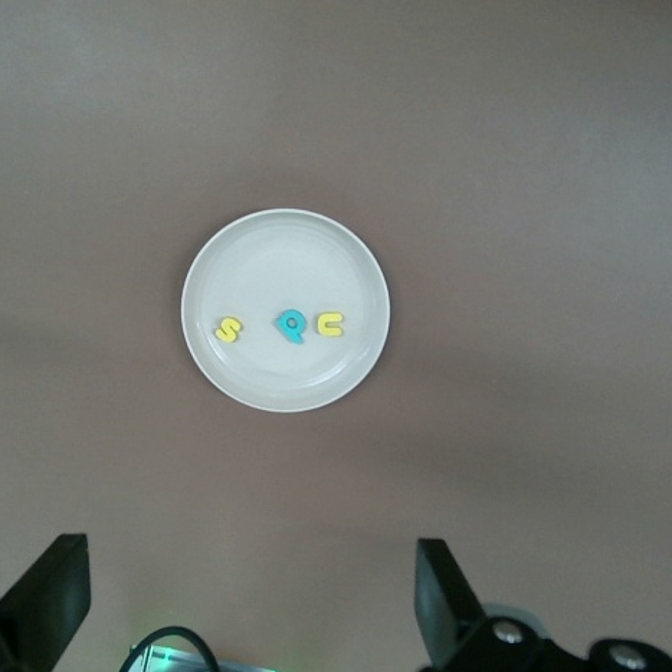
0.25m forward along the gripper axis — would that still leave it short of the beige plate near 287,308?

yes

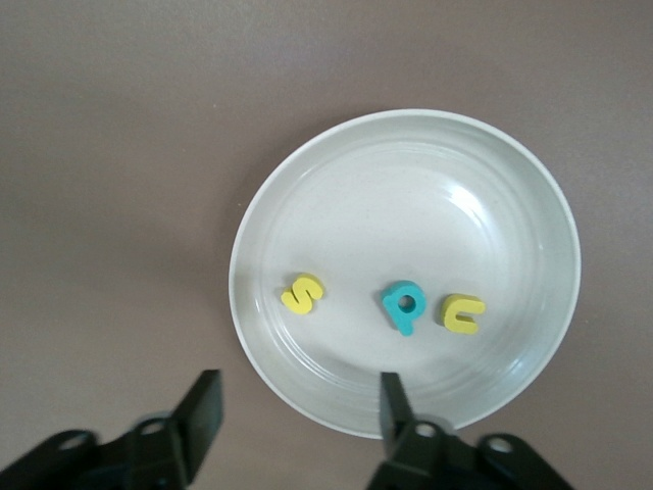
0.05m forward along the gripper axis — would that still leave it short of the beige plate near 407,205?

yes

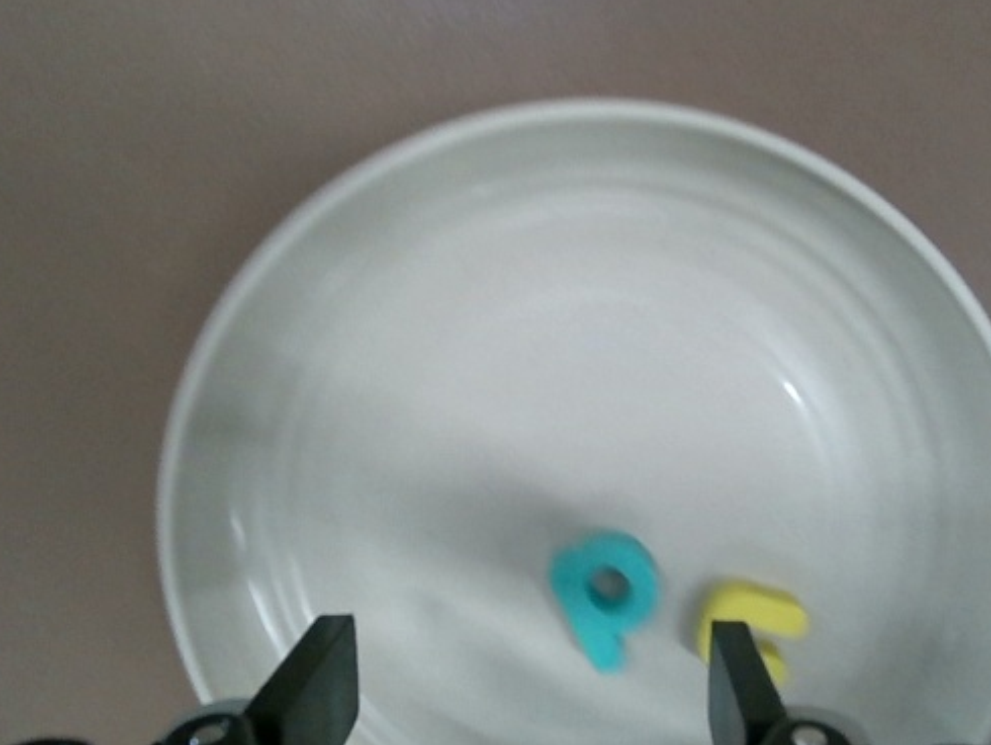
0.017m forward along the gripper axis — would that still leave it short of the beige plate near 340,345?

yes

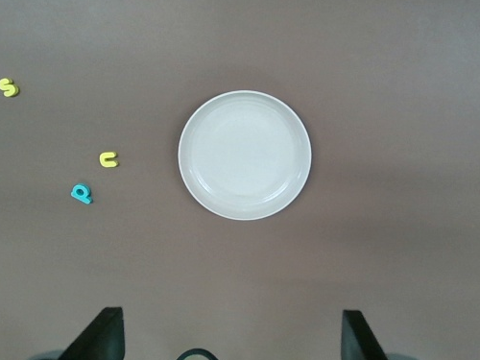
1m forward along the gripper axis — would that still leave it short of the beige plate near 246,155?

no

